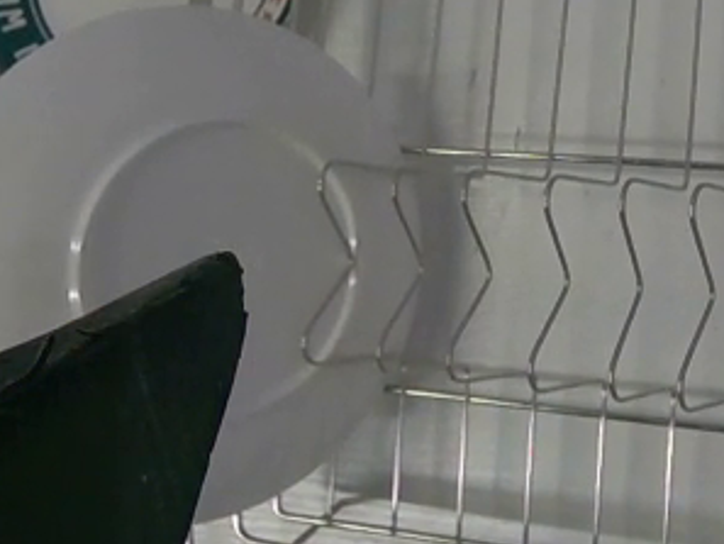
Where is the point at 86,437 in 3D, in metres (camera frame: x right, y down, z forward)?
(-0.028, 0.017, 0.110)

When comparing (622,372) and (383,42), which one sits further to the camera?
(383,42)

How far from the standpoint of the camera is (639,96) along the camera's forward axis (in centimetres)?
41.0

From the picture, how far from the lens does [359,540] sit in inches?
18.46

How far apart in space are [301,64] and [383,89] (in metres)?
0.112

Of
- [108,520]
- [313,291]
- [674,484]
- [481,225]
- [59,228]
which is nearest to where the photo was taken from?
[108,520]

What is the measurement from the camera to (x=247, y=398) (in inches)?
13.73

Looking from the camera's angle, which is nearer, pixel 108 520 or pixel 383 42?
pixel 108 520

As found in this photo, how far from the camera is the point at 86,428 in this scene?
110 mm

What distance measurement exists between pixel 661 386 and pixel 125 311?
1.070 feet

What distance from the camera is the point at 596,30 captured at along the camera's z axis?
41.8 cm

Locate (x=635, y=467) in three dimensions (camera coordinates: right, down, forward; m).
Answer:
(0.118, 0.085, 0.413)

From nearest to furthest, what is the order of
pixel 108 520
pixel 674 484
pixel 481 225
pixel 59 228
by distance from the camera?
pixel 108 520 < pixel 59 228 < pixel 674 484 < pixel 481 225

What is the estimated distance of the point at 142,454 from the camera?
0.407ft

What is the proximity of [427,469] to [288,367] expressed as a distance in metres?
0.121

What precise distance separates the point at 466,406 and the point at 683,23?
0.646ft

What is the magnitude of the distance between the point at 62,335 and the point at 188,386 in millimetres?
23

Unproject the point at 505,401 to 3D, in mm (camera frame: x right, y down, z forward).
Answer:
(65, 58, 436)

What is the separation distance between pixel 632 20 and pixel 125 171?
225mm

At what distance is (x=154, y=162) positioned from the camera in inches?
13.01

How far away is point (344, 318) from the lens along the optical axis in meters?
0.372

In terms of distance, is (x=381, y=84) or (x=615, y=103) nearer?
(x=615, y=103)

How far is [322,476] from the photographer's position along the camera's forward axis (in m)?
0.477
